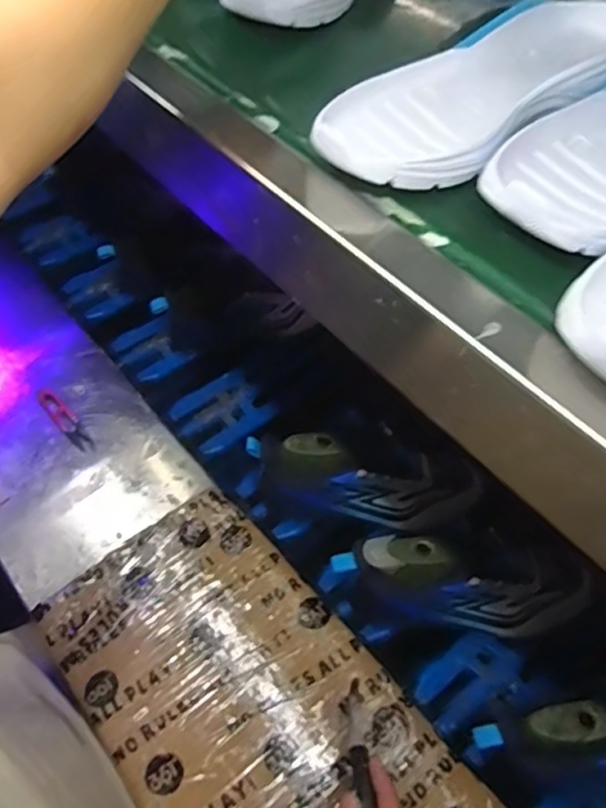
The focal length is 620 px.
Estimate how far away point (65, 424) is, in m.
0.737
